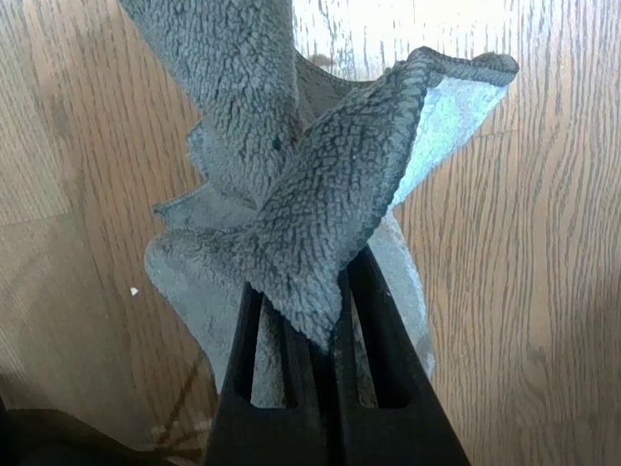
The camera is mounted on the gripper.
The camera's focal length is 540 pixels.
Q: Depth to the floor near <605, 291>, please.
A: 51.9 centimetres.
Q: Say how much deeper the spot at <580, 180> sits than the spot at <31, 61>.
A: 7.9 centimetres.
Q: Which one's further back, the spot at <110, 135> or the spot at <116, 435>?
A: The spot at <116, 435>.
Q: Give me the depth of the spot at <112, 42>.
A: 40.3 centimetres.
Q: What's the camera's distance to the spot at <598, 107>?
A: 46.0 centimetres.
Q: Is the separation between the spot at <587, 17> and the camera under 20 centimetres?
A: No.
